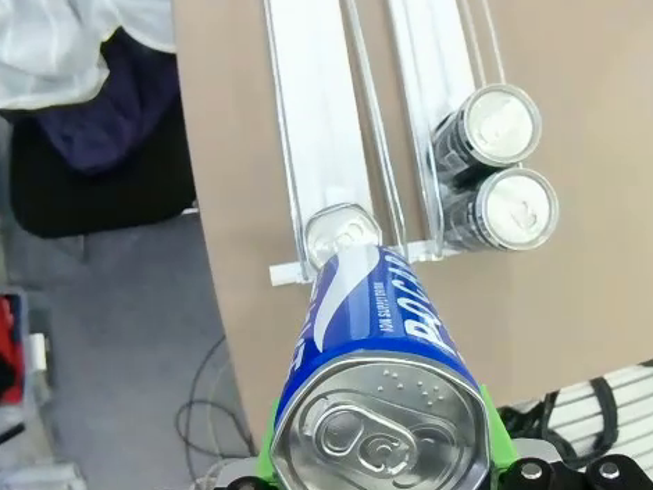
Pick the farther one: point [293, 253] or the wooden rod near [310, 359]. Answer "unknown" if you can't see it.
unknown
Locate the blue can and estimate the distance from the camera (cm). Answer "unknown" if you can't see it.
[374, 378], 11.5 cm
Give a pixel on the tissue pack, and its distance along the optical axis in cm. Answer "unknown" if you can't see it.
unknown
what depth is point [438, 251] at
About 44.6 cm
